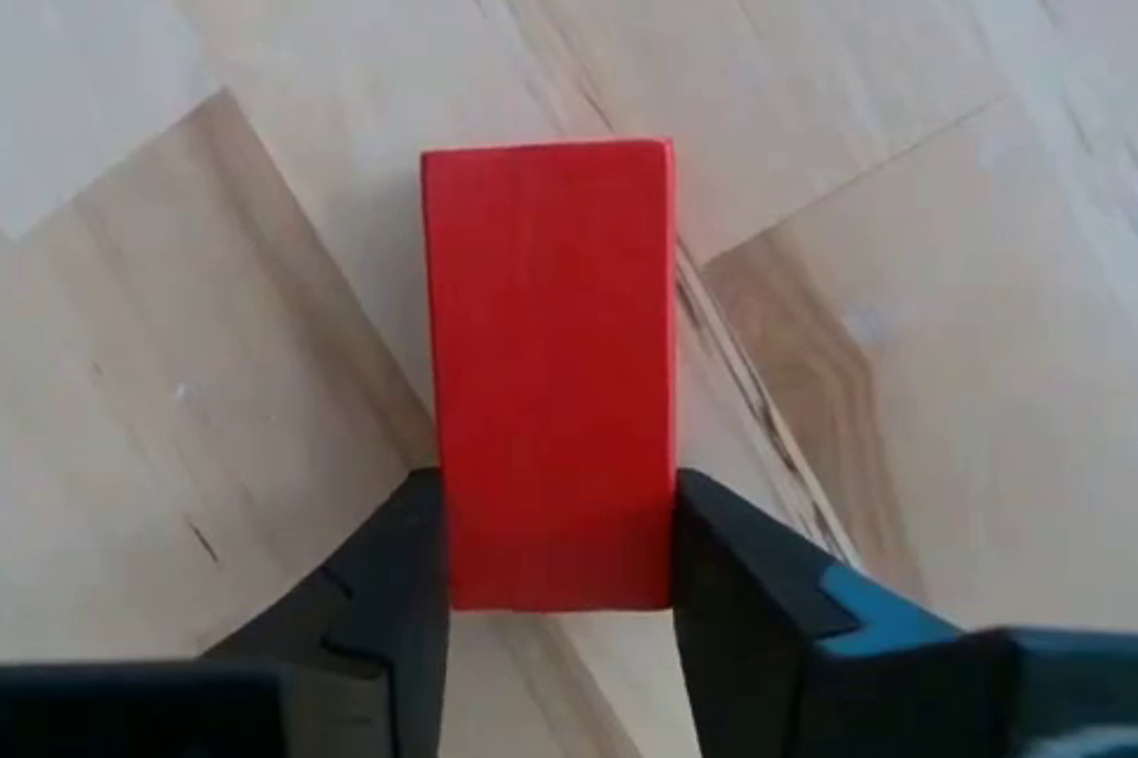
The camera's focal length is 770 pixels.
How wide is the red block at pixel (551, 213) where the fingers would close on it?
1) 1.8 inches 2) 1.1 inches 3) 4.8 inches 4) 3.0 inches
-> 2)
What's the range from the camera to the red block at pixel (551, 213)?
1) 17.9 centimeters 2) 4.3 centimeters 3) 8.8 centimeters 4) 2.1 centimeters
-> 3)
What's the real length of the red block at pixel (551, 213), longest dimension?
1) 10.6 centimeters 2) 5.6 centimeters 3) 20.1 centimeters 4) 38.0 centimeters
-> 2)
